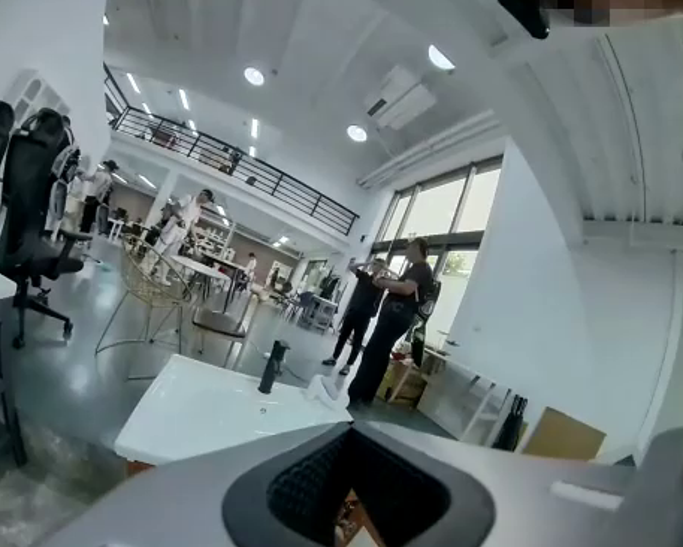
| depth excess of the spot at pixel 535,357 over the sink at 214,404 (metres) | 1.2 |
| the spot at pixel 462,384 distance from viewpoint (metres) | 2.1 |
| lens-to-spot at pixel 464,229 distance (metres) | 3.7 |
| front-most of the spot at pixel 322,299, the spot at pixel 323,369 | spot at pixel 323,369 |
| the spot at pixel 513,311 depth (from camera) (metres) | 2.1 |
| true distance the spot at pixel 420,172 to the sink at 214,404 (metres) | 5.9 |
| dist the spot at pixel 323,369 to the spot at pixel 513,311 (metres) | 2.3 |
